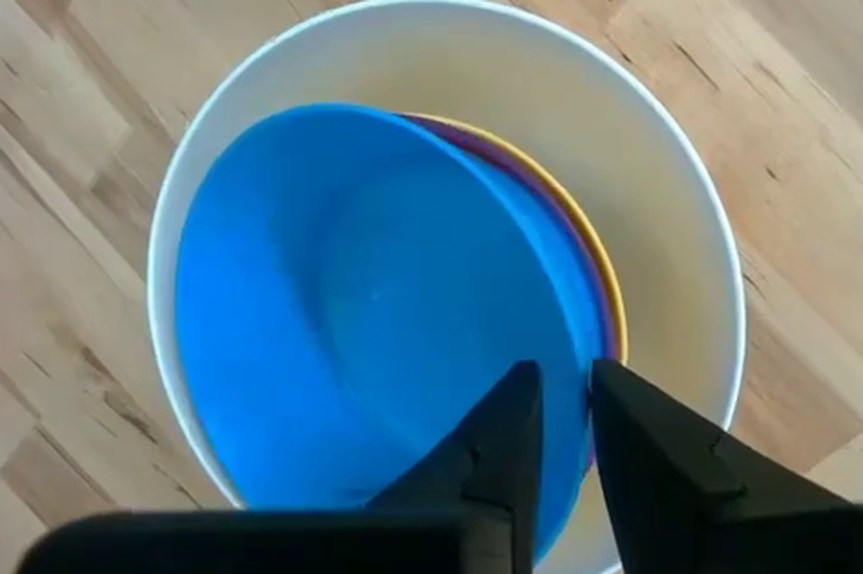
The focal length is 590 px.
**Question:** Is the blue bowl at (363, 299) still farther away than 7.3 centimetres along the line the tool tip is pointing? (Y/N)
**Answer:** N

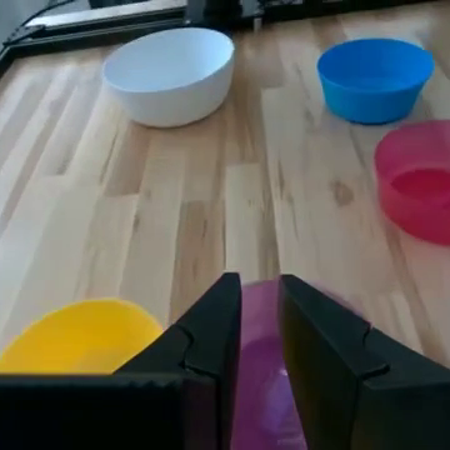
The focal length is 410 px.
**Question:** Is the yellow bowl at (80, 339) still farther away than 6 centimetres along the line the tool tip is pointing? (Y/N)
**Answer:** Y

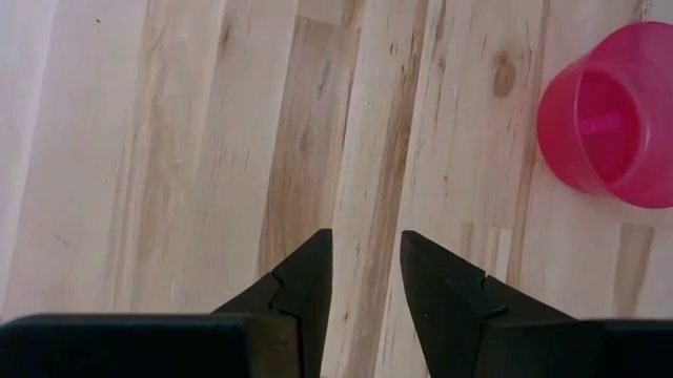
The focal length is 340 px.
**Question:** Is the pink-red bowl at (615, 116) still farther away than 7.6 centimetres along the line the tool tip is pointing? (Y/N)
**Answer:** Y

